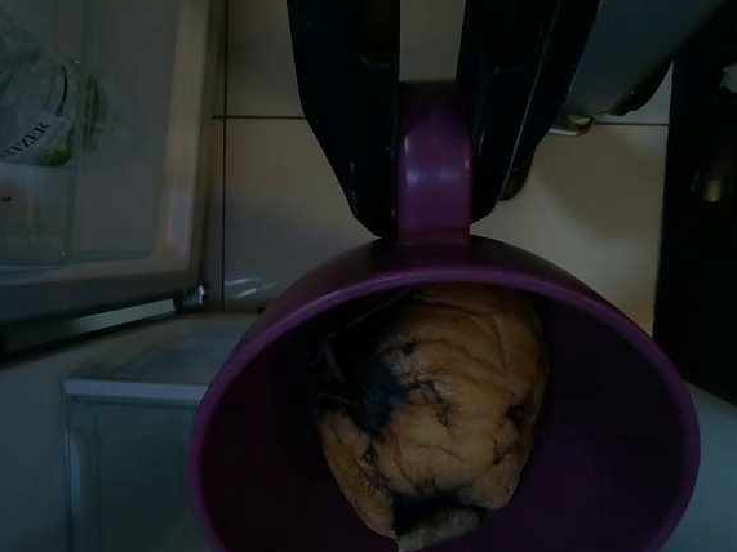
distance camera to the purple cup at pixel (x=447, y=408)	0.102 m.
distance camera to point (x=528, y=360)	0.108 m.
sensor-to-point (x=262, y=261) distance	0.724 m.
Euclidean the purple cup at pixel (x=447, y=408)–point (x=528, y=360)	0.021 m.
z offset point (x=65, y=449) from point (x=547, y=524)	0.294 m.
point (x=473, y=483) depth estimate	0.108 m.
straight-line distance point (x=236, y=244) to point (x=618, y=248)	0.517 m.
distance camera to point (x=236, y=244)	0.726 m.
